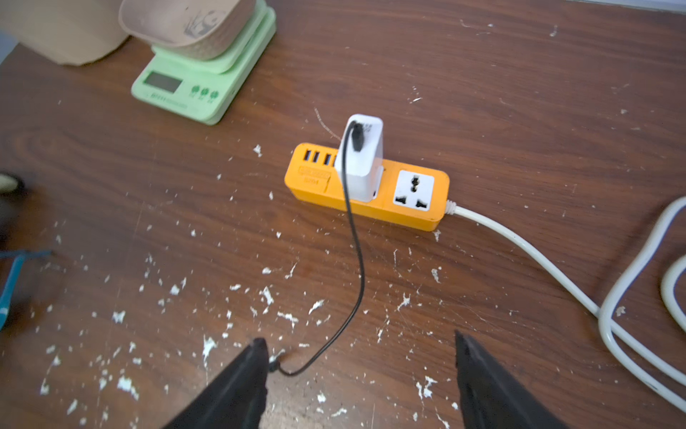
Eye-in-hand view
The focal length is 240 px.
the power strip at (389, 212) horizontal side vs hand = right
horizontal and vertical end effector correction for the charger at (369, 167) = right by 0.4 inches and up by 1.4 inches
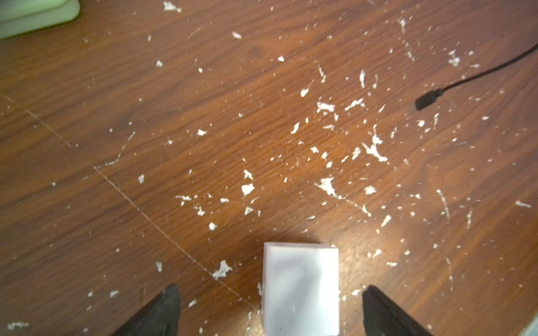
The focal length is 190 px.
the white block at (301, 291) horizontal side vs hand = right
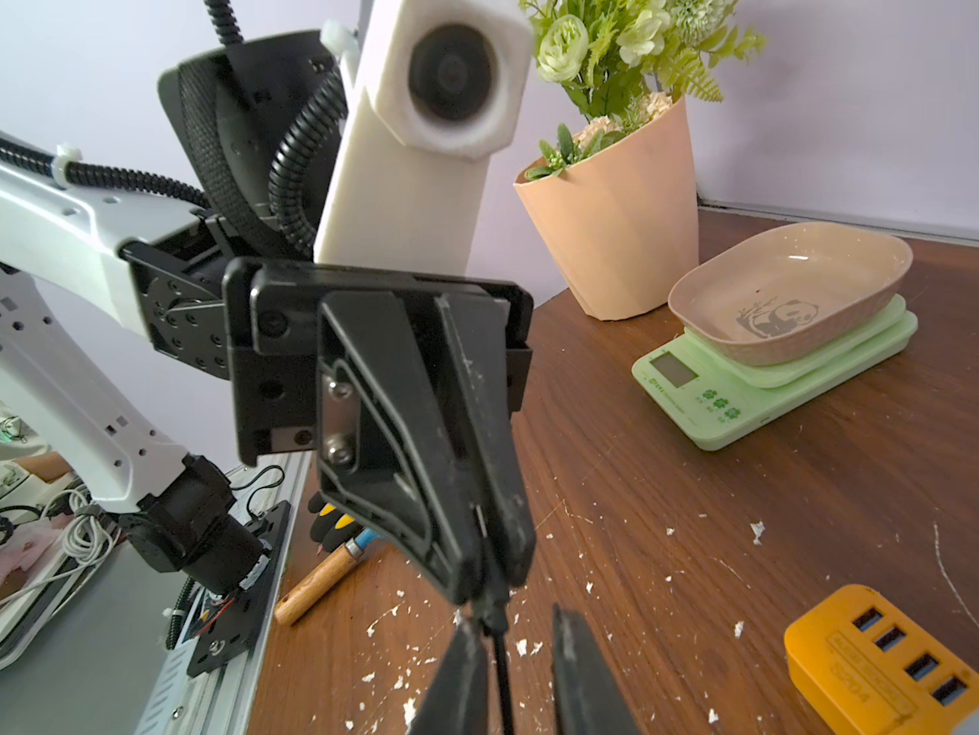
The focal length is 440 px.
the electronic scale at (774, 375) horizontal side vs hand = right
